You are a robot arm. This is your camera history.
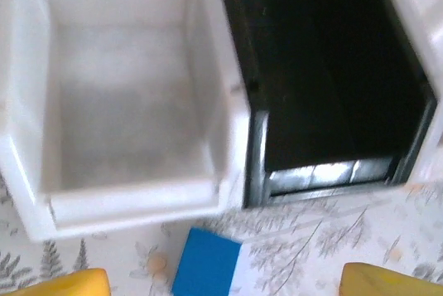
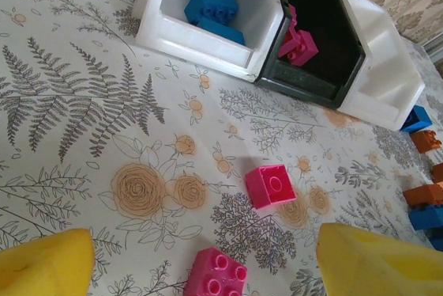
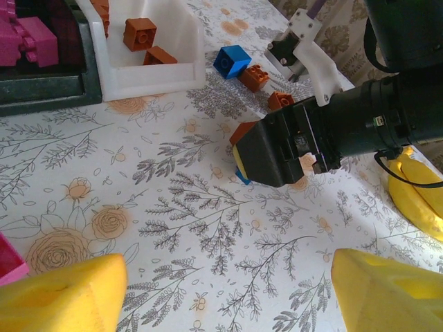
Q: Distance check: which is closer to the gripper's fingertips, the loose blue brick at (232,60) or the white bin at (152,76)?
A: The white bin
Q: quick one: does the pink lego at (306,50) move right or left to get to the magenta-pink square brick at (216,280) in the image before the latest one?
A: Left
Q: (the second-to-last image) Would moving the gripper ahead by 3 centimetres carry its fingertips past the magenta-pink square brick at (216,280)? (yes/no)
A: No
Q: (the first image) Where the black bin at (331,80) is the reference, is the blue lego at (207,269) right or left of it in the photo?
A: Left
